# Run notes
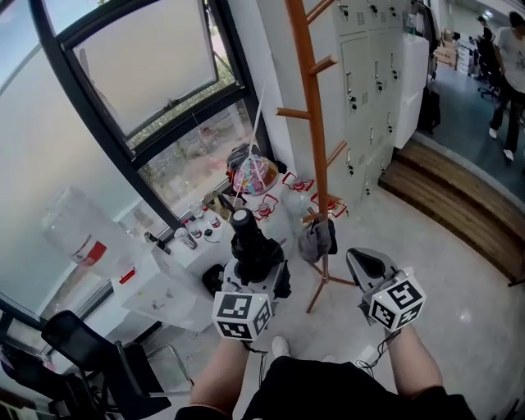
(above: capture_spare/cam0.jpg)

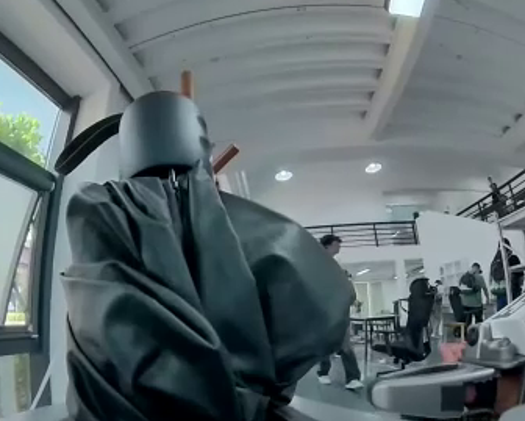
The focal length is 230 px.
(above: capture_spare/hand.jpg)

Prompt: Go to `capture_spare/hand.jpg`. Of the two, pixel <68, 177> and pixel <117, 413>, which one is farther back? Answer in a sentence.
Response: Pixel <68, 177> is more distant.

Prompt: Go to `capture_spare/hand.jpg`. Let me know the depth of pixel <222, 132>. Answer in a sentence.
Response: The camera is 2372 mm from pixel <222, 132>.

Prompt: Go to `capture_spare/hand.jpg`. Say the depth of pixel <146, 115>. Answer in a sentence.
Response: I'd say 97 mm.

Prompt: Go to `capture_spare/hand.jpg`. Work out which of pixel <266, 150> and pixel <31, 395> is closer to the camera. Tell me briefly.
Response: Pixel <31, 395>, I think.

